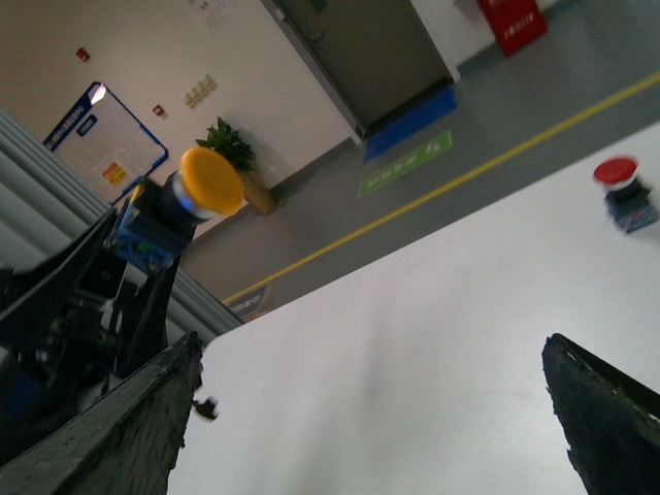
(1) Sideways move to line up with the yellow button at <211, 183>, please. Spell it out.
Solution: left seven centimetres
(2) Approach-axis distance from fingertips to the yellow button at <211, 183>, please. Spell it out.
Solution: eleven centimetres
